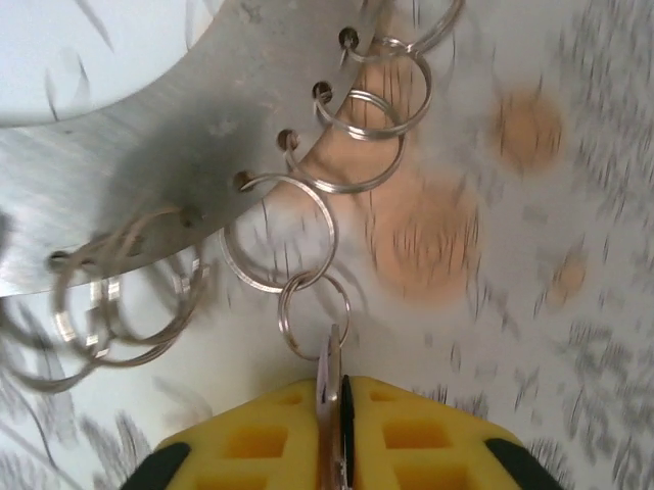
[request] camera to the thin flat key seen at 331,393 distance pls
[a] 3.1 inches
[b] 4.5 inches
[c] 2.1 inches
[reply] a
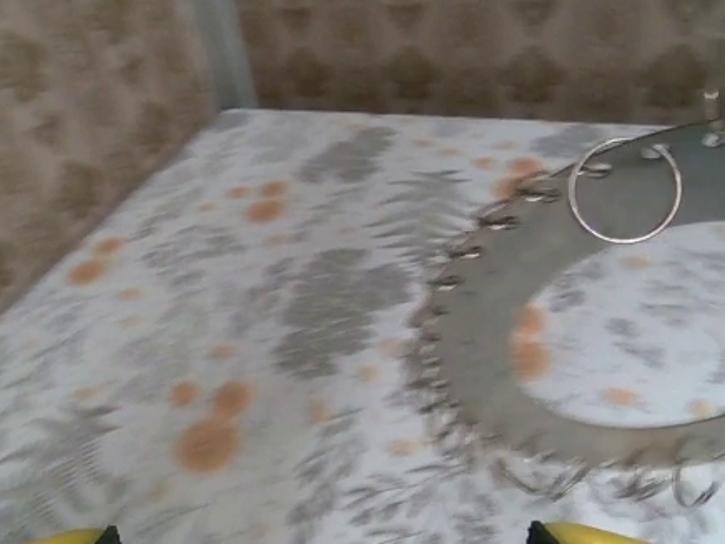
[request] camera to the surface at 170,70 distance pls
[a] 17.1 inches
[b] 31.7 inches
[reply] b
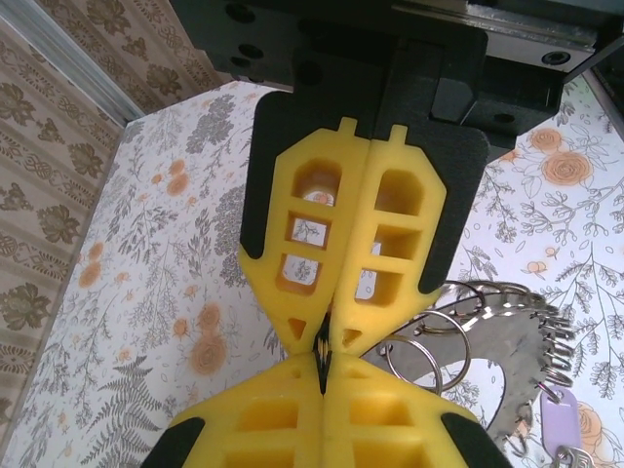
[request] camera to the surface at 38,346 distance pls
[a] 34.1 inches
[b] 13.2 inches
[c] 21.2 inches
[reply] c
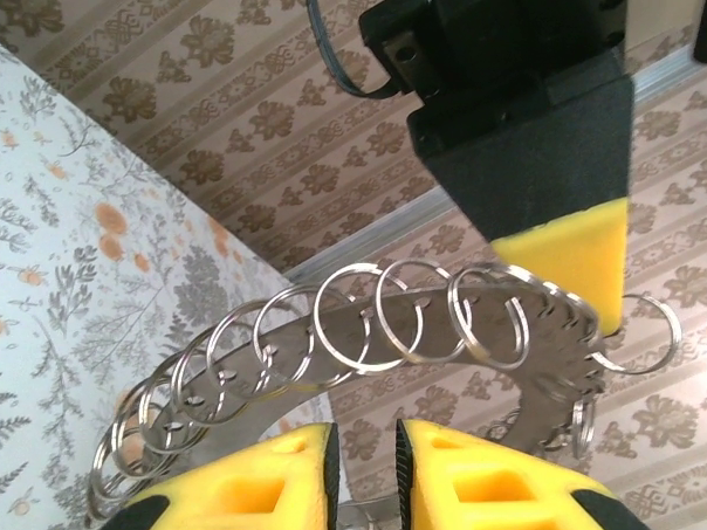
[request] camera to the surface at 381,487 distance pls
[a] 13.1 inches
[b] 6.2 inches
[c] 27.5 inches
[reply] c
